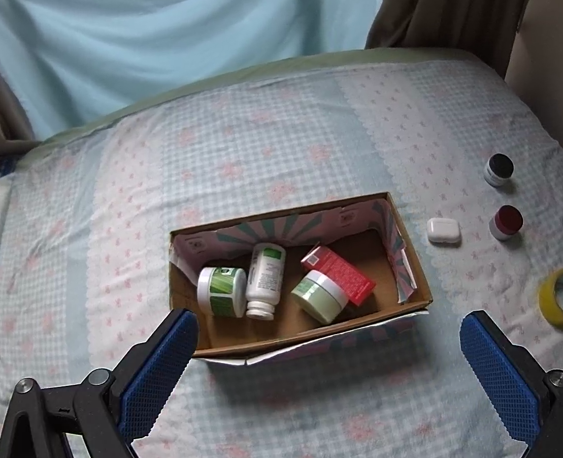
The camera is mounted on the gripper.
Q1. How far back from the lens is the white earbud case at x=443, y=231?
A1. about 18.3 inches

Q2. Please report how much more distance separates the camera from pixel x=511, y=46 than from the white bottle at x=266, y=279.
A2. about 9.7 inches

Q3. Say whether the black-lidded pot at x=498, y=169 sits closer to the lens than the pale green jar at x=321, y=296 does. Return a boolean.
A3. false

Q4. Does the red carton at x=342, y=274 lie beyond 8.5 inches of the camera? Return a boolean.
A4. true

Q5. Depth reading at the cardboard box at x=420, y=276?
A5. about 14.1 inches

